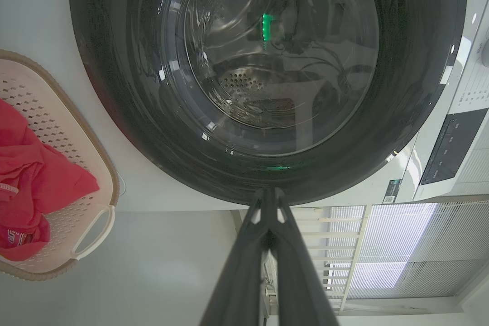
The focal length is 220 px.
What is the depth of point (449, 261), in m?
2.029
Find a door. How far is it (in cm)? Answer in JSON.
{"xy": [385, 127], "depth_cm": 33.3}
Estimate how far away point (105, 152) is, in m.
0.408
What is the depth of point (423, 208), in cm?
172.3
